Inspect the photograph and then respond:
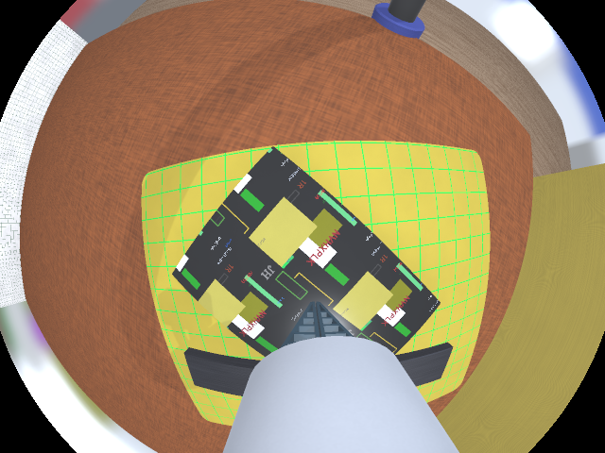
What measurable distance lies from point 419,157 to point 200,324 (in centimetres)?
30.2

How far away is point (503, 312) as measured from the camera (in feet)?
0.60

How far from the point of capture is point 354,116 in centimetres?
18.1

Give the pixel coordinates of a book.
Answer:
(299, 263)

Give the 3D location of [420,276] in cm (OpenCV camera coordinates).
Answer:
(12.6, 5.4, 18.2)

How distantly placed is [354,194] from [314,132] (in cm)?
7.3

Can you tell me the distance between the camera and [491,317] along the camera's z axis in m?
0.18

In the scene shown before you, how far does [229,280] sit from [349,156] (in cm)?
16.1

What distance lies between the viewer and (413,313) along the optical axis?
164mm

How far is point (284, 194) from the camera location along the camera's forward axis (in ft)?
0.53

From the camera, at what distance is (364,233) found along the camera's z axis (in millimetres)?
163

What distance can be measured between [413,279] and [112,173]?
1.284ft

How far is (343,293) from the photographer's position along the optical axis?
0.16 metres

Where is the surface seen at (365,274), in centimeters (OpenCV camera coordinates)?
(5.4, 4.1, 16.3)

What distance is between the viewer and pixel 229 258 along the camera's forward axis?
0.16m
